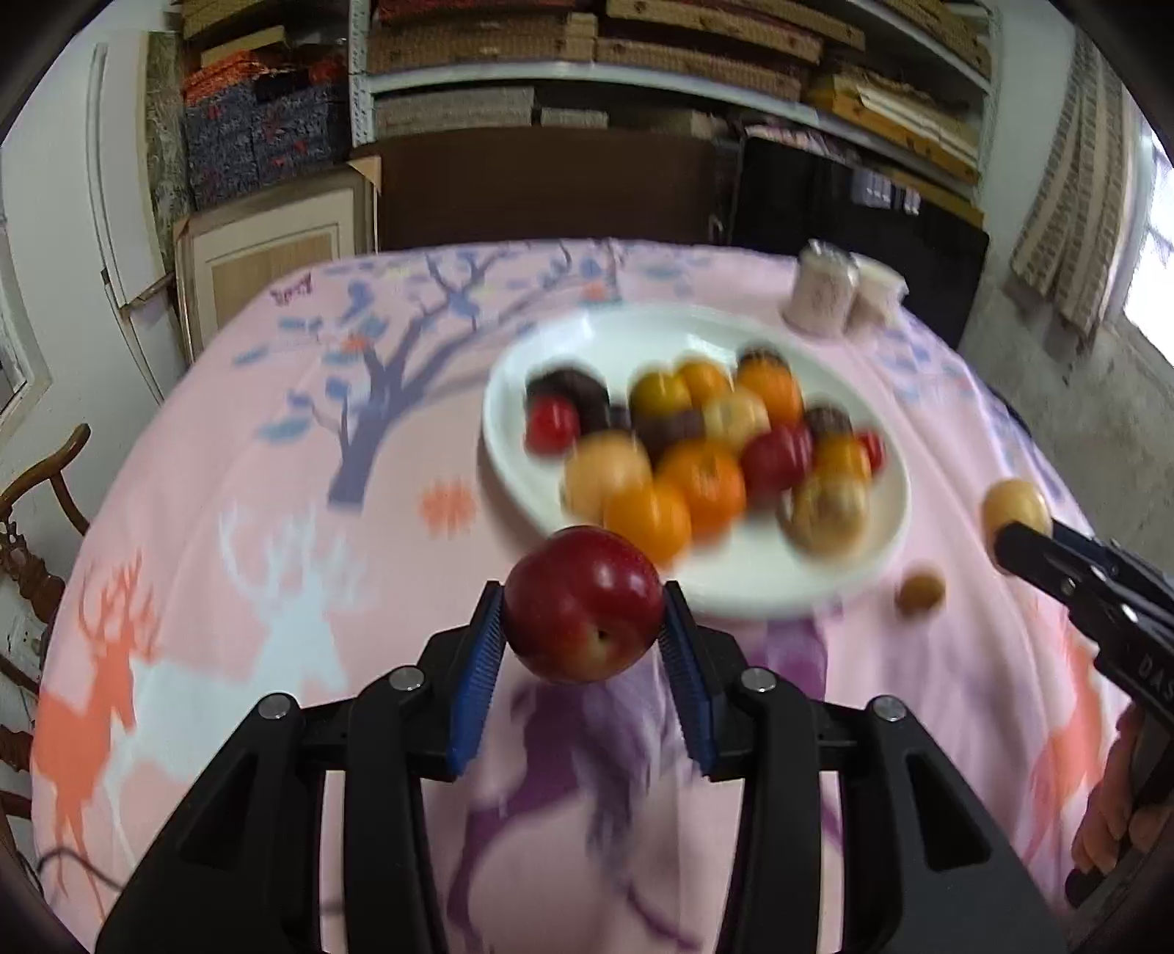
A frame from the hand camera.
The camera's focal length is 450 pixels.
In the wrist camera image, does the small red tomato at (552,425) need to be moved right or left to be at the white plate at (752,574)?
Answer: Right.
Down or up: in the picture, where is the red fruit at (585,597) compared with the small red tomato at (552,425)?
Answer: Down.
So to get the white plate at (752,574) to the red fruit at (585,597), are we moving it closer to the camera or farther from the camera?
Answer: Closer.
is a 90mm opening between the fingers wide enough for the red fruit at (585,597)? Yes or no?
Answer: Yes.
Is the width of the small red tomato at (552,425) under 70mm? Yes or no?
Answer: Yes.
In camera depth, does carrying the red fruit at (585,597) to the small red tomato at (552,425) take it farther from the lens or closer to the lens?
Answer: Farther.
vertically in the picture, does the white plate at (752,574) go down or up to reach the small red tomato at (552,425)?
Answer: Up.
